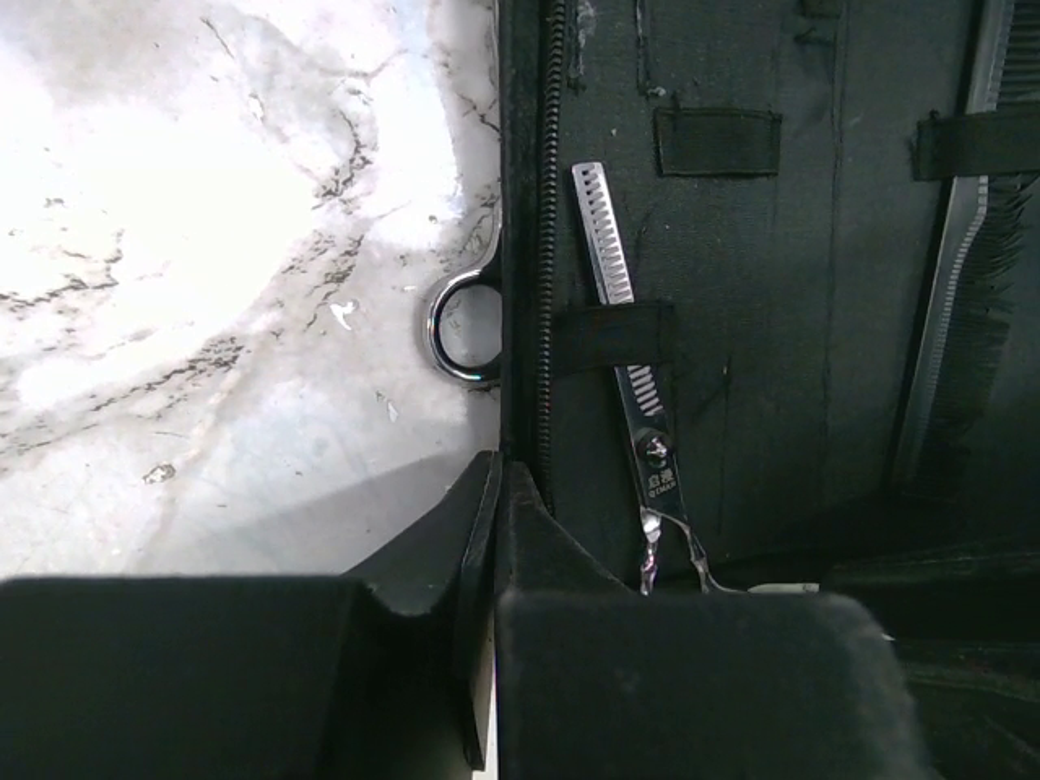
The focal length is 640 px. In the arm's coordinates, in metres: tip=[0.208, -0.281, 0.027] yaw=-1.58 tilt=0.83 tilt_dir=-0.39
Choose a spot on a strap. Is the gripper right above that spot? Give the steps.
Strap: at (995, 142)
Going straight down, the gripper lands at: (480, 466)
Error right in the image ~ 0.160 m
Error up in the image ~ 0.090 m
Image right, in the arm's axes = (cos(yaw), sin(yaw)) = (cos(-1.58), sin(-1.58)) = (-0.009, -1.000)
Image up, in the arm's axes = (-sin(yaw), cos(yaw)) = (1.000, -0.009)
Move = error right * image right + error up * image up = 0.160 * (-0.009, -1.000) + 0.090 * (1.000, -0.009) = (0.089, -0.161) m
Goal = tip + move = (0.208, -0.281) + (0.089, -0.161) = (0.297, -0.442) m
Distance to move = sqrt(0.089**2 + (-0.161)**2) = 0.184 m
Lined up (within 0.02 m)? 0.184 >= 0.02, so no
